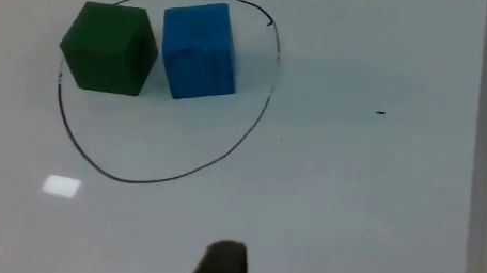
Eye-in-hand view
Looking at the image, the green cube at x=108, y=47 is positioned relative to the board at x=357, y=177 in this vertical direction: up.
Moving the green cube at x=108, y=47 over to the blue cube at x=198, y=36 requires a horizontal shift in the frame to the right.
Since the board at x=357, y=177 won't move, the blue cube at x=198, y=36 must go to the right in the image to meet it.
Sliding the blue cube at x=198, y=36 over to the board at x=357, y=177 would move it in the image in this vertical direction: down.
